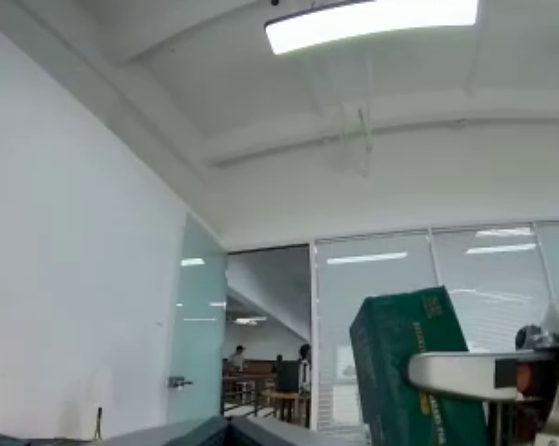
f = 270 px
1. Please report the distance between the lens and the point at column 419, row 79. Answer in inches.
93.7 in
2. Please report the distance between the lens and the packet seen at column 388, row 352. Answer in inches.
7.7 in
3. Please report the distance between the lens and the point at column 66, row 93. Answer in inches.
48.4 in
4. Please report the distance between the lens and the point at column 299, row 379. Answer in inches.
137.5 in
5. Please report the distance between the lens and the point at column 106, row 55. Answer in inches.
66.8 in
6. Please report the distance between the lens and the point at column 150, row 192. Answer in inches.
73.0 in
